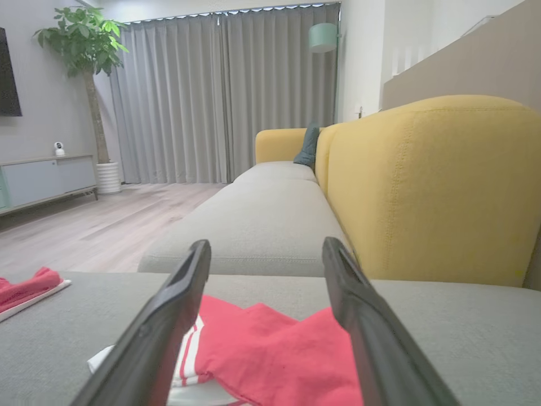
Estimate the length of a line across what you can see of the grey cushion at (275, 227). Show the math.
True size ≈ 50.7 cm
Opposite edges: (172, 225), (341, 229)
Size in the image = √((341 - 172)² + (229 - 225)²) = 169 px
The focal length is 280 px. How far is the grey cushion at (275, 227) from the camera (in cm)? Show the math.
Distance = focal length · true size / size in the image = 280 · 50.7 / 169 = 84.0 cm
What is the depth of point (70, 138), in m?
3.04
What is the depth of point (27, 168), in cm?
219.0
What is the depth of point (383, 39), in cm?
155.5
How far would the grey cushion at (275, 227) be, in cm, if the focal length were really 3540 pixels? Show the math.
Distance = focal length · true size / size in the image = 3540 · 50.7 / 169 = 1062.0 cm
